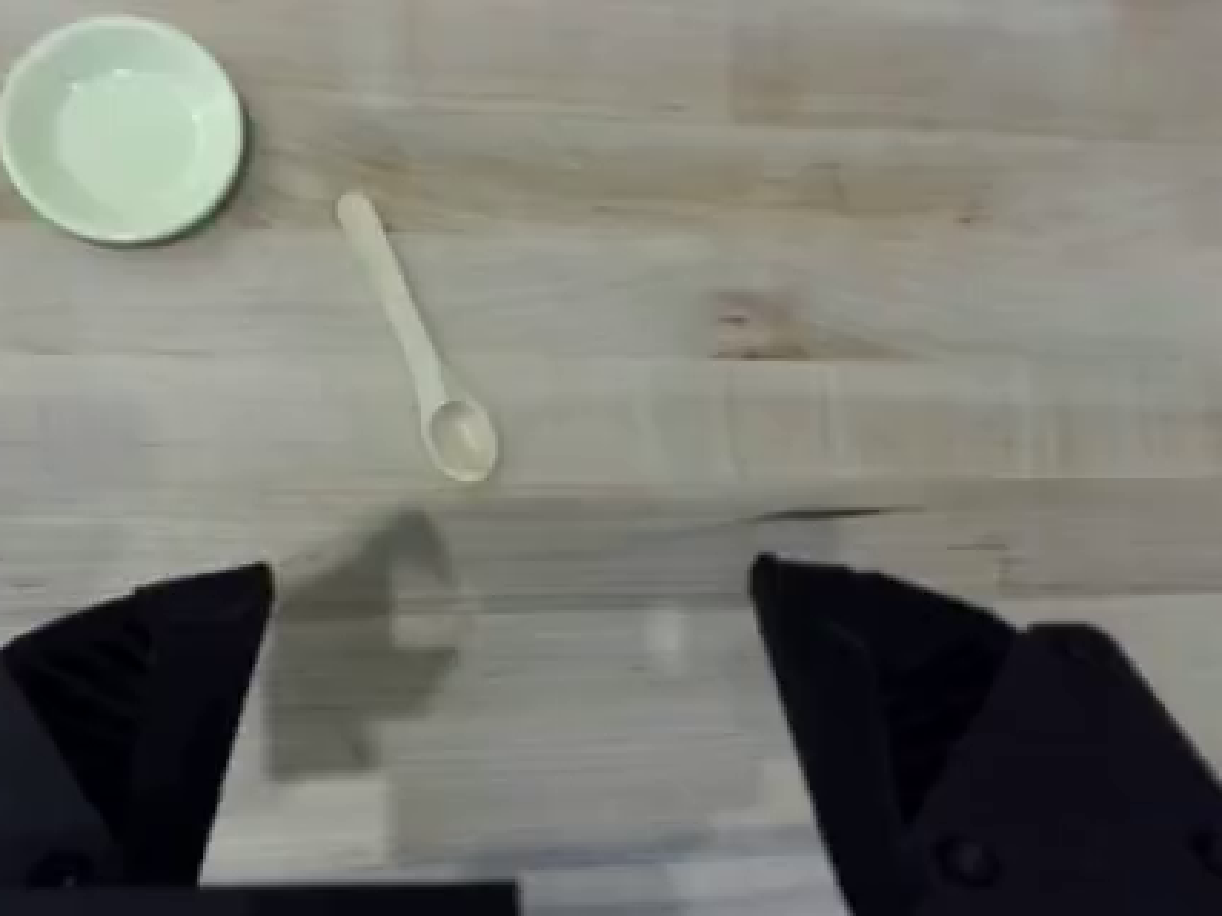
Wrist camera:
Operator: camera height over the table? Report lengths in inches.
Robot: Approximately 14.3 inches.
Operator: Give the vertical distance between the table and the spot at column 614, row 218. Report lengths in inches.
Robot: Approximately 0.0 inches.
